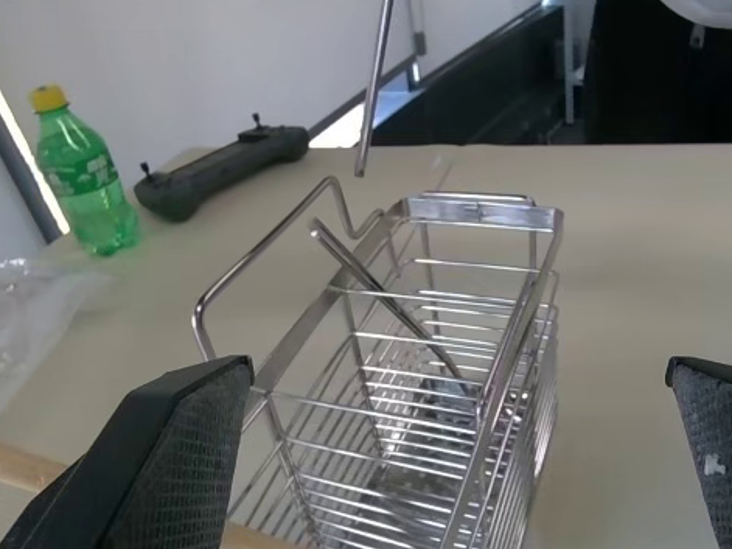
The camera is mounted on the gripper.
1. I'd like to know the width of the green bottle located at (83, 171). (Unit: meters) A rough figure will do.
0.06 meters
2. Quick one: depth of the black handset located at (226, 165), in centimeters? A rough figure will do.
72 centimeters
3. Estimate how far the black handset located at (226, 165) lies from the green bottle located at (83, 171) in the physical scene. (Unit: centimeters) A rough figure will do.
17 centimeters
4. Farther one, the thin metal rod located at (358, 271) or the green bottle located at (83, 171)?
the green bottle
